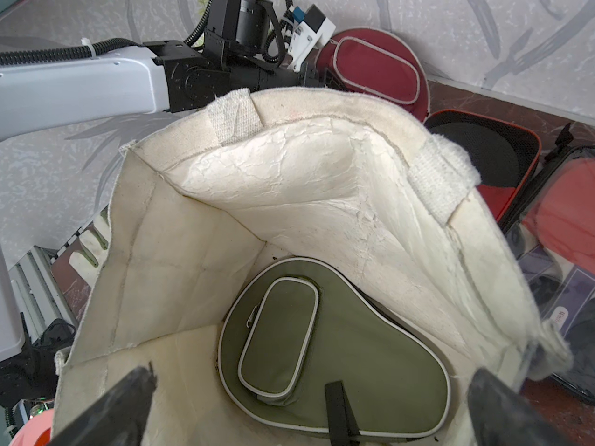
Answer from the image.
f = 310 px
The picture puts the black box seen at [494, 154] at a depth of 0.445 m.
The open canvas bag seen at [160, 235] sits 0.291 m from the camera.
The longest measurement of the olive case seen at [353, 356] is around 0.264 m.
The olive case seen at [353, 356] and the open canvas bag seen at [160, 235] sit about 0.260 m from each other.
